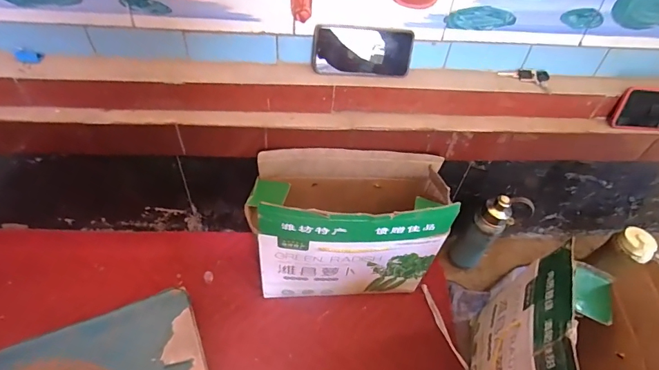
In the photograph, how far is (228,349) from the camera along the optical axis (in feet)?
2.636

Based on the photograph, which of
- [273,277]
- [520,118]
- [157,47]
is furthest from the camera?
[273,277]

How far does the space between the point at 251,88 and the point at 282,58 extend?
76mm

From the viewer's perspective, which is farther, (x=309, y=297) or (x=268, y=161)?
(x=309, y=297)

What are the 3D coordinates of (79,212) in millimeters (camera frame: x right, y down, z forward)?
(-560, 63, 871)

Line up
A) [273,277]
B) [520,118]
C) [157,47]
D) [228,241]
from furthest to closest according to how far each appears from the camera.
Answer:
[228,241] > [273,277] > [520,118] > [157,47]

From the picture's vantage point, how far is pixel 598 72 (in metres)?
0.699

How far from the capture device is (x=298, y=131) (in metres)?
0.678

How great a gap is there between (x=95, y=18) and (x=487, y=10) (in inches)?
23.84

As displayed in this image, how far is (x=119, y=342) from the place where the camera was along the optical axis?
69.7cm

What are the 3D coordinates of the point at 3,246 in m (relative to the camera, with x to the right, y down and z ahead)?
(-0.709, 0.134, 0.847)

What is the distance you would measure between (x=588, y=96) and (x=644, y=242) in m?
0.355

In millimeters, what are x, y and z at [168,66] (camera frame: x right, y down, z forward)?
(-267, -196, 644)

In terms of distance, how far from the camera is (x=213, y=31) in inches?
24.24

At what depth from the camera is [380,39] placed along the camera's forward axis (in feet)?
2.074

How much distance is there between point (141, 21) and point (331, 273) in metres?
0.546

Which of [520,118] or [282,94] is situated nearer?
[282,94]

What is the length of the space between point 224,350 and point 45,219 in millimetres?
497

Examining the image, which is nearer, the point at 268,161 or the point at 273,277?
the point at 268,161

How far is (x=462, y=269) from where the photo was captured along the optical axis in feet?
3.181

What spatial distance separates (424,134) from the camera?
0.695 metres

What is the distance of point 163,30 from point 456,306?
80.4cm

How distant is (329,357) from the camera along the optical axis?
2.602 feet
